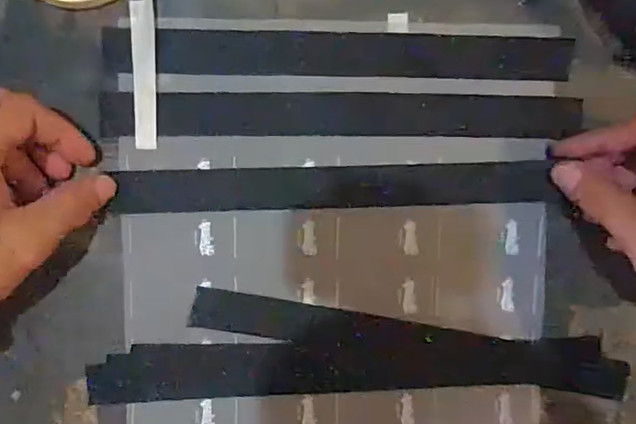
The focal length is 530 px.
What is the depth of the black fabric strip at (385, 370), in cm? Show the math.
Opposite edges: (86, 376), (625, 366)
Actual span ≈ 33.4 cm
Apparent span = √((625 - 86)² + (376 - 366)²) = 539 px
Distance = focal length · actual span / apparent span = 530 · 33.4 / 539 = 32.8 cm
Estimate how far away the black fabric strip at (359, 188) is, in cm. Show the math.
Opposite edges: (116, 193), (551, 182)
Actual span ≈ 26.2 cm
Apparent span = √((551 - 116)² + (193 - 182)²) = 435 px
Distance = focal length · actual span / apparent span = 530 · 26.2 / 435 = 31.9 cm
